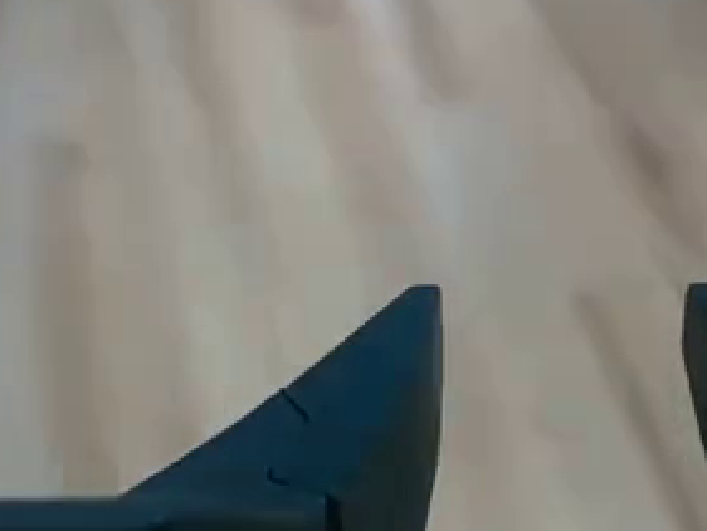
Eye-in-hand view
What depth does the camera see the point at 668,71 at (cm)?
around 38.4 centimeters
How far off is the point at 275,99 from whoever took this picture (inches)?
around 18.4 inches
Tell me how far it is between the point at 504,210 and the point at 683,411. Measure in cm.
around 12.5 centimeters
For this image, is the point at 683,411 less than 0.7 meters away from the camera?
yes
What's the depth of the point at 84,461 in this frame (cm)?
around 41.9 centimeters
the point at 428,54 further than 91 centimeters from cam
no
